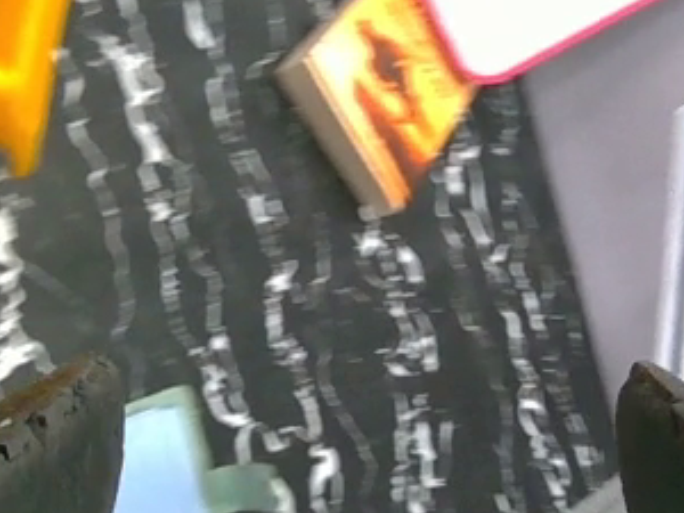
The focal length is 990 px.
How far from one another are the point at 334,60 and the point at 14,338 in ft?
0.833

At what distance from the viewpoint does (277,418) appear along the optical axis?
498 millimetres

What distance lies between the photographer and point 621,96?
762 mm

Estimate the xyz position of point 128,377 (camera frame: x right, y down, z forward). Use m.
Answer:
(-0.093, 0.053, 0.438)

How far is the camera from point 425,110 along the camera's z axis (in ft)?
2.063

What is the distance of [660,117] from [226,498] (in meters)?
0.468

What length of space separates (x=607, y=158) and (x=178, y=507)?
0.480 metres

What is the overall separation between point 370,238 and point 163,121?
0.158 meters

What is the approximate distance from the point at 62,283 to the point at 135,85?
0.110 m

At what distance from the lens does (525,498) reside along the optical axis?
2.139 feet

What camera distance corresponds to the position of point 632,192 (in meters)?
0.766

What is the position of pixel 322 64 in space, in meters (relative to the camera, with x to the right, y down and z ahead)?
(-0.010, -0.107, 0.557)

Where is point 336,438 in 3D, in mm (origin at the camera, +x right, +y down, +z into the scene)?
(-2, 98, 528)

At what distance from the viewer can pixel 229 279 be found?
49.6 centimetres

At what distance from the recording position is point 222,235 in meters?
0.499

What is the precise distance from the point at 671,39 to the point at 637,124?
0.068m

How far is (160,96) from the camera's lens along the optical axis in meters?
0.490

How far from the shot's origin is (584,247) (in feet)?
2.597
